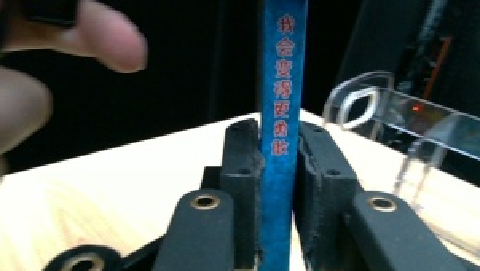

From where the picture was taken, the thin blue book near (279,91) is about 8.0 centimeters away.
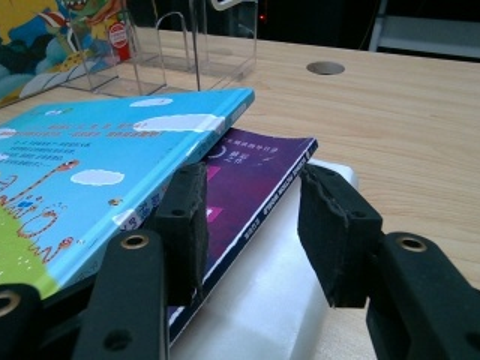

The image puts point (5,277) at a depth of 10.5 centimeters.
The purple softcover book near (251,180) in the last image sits 17.1 centimeters from the camera.
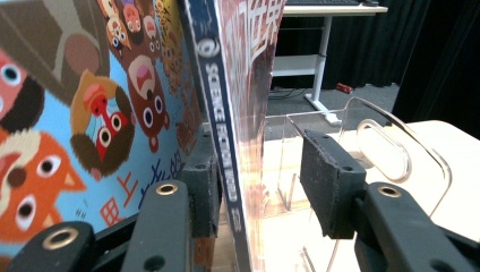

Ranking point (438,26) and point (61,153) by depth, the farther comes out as point (438,26).
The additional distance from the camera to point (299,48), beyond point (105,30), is 172.5 centimeters.
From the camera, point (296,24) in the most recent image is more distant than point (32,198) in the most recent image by 166.2 centimeters.
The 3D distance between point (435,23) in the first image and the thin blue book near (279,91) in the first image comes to 204.5 centimeters.
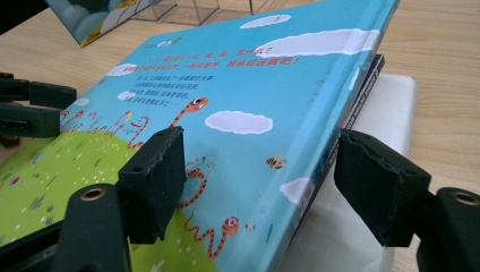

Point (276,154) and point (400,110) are 10.7 centimeters apart.
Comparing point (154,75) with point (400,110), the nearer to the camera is point (400,110).
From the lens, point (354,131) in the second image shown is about 31.5 centimeters away.
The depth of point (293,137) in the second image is 31.0 centimeters.
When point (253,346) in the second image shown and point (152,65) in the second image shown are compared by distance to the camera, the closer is point (253,346) in the second image shown.
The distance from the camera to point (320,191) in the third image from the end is 9.0 centimeters.
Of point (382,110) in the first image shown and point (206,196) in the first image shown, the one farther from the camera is point (382,110) in the first image shown.
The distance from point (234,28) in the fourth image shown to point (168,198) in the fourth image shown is 16.9 centimeters.
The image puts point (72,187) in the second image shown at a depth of 16.9 centimeters.
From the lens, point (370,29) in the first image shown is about 144.2 centimeters away.
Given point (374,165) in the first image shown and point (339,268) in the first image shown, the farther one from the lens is point (374,165) in the first image shown.
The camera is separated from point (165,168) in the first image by 42.7 centimeters.
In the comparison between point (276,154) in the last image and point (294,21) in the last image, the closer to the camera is point (276,154) in the last image.
